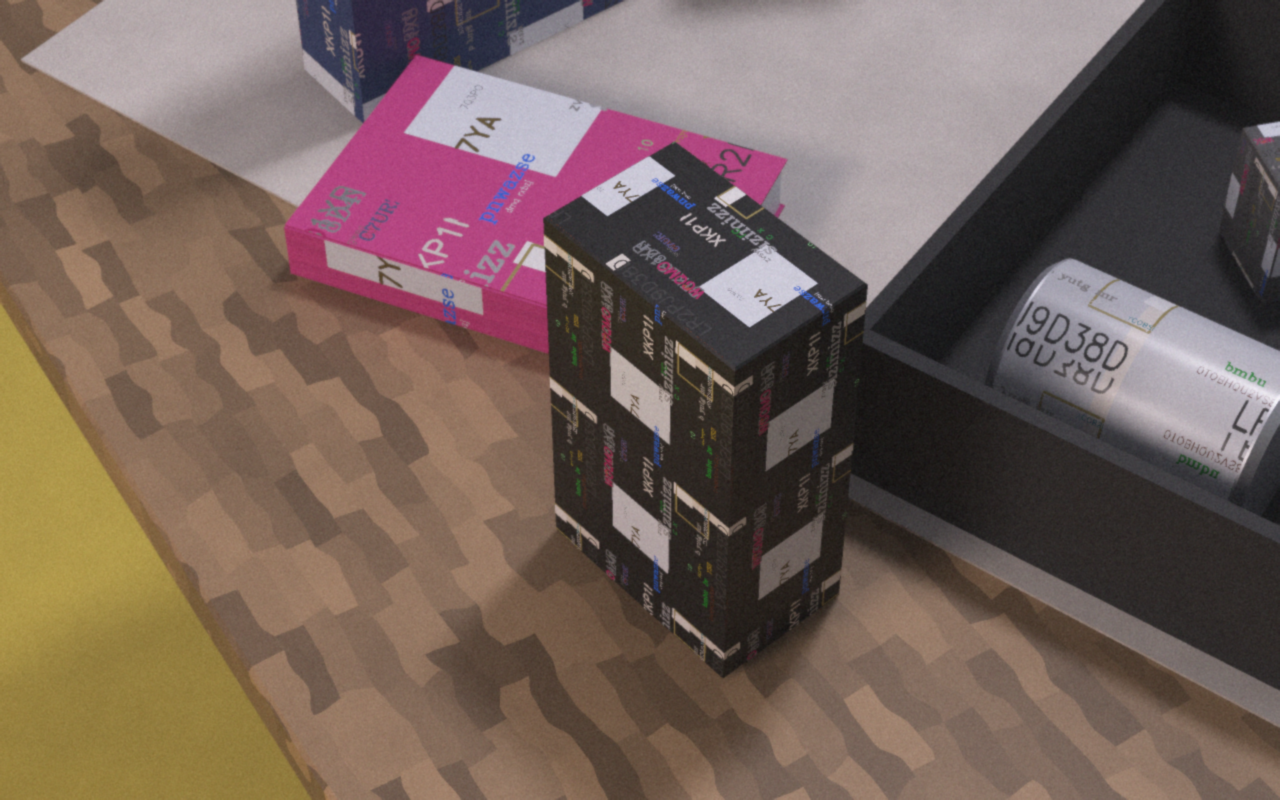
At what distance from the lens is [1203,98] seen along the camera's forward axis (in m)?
1.131

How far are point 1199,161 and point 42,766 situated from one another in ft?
3.187

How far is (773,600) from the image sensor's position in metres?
0.901

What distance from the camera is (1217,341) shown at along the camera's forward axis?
0.921 meters

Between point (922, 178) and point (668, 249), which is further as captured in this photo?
point (922, 178)

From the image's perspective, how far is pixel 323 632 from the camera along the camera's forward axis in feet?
3.035

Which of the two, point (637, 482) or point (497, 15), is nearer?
point (637, 482)

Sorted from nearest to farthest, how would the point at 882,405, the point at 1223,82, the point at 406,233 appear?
the point at 882,405 → the point at 406,233 → the point at 1223,82

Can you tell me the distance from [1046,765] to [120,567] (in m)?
1.083

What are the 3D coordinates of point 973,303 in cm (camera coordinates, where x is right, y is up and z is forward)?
(14.0, 4.0, 102.2)

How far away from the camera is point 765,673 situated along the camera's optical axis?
0.912m

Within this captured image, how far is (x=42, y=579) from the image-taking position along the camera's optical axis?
1817 mm

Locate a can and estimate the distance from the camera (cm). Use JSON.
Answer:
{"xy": [1146, 380], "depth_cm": 91.5}

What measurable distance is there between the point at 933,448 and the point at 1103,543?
0.244 feet

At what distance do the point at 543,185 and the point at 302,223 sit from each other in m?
0.105

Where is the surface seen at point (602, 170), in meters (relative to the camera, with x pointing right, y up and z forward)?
(-0.016, 0.100, 1.060)

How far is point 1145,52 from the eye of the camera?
3.524ft

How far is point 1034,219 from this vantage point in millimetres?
1043
